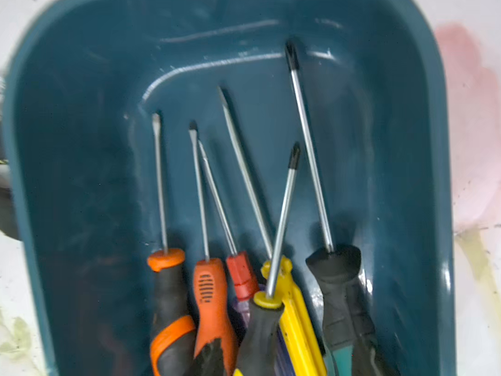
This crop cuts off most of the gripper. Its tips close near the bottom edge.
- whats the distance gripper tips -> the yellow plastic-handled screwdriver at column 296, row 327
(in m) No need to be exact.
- It measures 0.08 m.
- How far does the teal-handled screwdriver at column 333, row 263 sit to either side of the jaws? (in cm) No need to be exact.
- 2 cm right, roughly.
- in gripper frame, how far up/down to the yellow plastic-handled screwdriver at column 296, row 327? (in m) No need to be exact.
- It's 0.06 m down.
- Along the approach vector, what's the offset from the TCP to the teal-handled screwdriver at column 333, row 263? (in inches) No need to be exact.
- 2 in.
